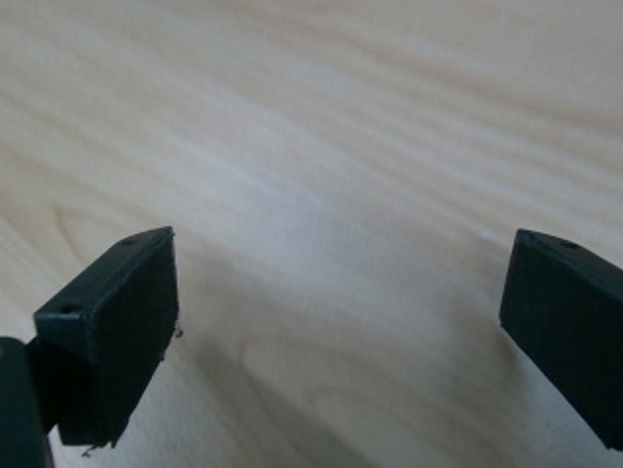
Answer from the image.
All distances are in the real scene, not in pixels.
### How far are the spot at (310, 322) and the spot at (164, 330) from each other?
3.9 cm.

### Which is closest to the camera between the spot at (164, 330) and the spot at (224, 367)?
The spot at (164, 330).

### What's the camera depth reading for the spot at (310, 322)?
11.0 cm.

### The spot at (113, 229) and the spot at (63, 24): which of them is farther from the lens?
The spot at (63, 24).

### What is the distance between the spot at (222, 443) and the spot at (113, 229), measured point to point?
7.1 cm.

